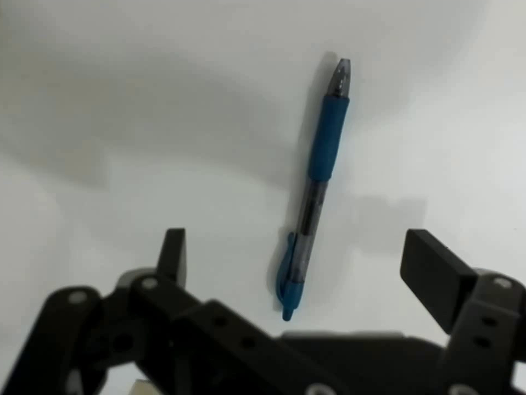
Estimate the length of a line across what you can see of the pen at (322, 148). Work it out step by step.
Actual span ≈ 13.7 cm
Opposite edges: (282, 312), (345, 59)
Apparent span = √((345 - 282)² + (312 - 59)²) = 261 px
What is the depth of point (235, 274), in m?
0.225
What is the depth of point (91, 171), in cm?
19.9
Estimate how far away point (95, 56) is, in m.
0.176
